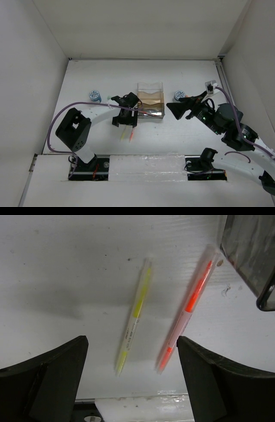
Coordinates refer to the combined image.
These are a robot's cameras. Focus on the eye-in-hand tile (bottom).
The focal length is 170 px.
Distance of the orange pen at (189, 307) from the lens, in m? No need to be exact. 0.15 m
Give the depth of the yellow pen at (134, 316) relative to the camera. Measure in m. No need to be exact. 0.16 m
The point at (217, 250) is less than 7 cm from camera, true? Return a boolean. false
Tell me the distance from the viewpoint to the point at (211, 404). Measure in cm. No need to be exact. 8 cm
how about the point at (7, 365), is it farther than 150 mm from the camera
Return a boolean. true
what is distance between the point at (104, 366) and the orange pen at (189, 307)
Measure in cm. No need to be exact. 13 cm
